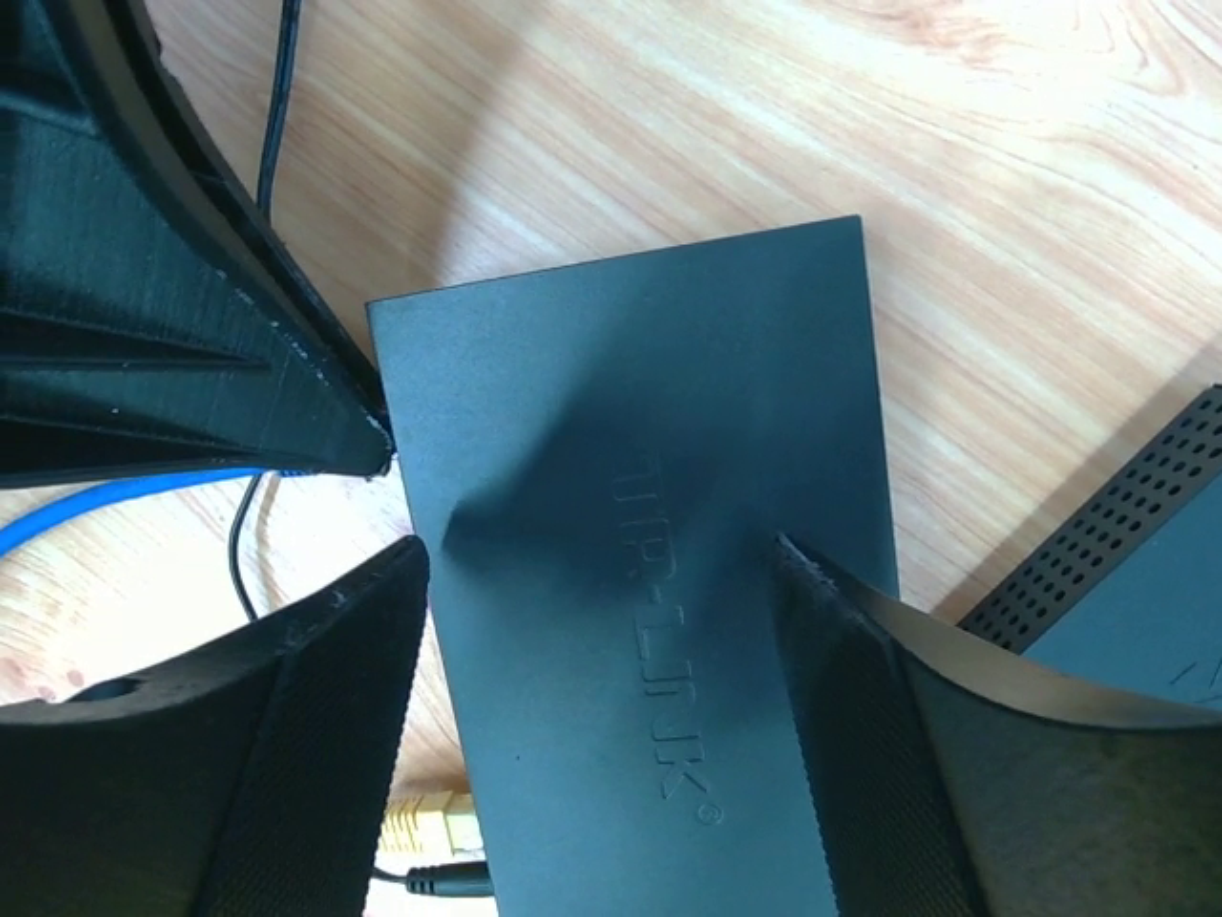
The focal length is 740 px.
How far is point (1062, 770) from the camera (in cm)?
5.5
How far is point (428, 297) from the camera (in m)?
0.148
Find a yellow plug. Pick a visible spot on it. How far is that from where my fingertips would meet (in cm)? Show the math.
Where the fingertips would meet: pixel (597, 556), depth ≈ 14.9 cm
Yellow plug: pixel (434, 826), depth ≈ 18.2 cm
Forward = object depth - fingertip depth = 18.2 - 14.9 = 3.3 cm
Right of the fingertips ≈ -4.1 cm
Down from the fingertips ≈ 7.2 cm
Distance = √(forward² + right² + down²) = √(3.3² + (-4.1)² + 7.2²) = 8.9 cm
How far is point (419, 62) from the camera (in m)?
0.164
